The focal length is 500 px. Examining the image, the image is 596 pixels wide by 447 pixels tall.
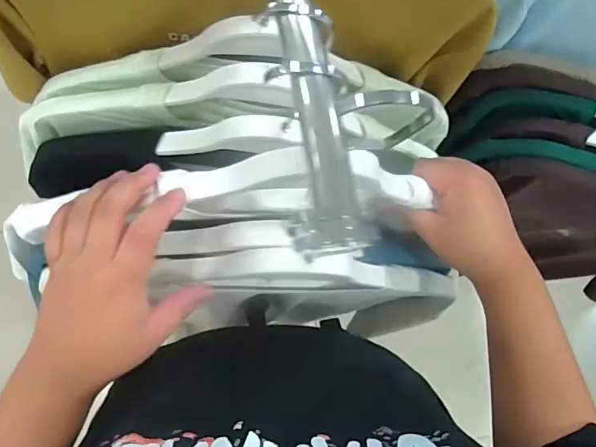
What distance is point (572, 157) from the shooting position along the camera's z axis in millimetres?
560

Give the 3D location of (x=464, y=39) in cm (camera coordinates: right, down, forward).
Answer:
(17.2, -18.7, 45.8)

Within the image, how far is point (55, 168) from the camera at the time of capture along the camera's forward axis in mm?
483

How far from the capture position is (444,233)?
1.377ft

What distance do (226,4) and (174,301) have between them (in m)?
0.273

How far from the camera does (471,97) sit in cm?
61.5

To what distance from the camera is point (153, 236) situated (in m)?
0.321

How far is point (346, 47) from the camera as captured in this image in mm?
496

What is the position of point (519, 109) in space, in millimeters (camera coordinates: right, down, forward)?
(294, -161, 601)

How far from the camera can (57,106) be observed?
0.441 metres

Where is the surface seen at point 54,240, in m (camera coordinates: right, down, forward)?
(-0.173, 0.007, 0.329)

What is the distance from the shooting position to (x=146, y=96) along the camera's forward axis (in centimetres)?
42.3

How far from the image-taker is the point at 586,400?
35.5 cm
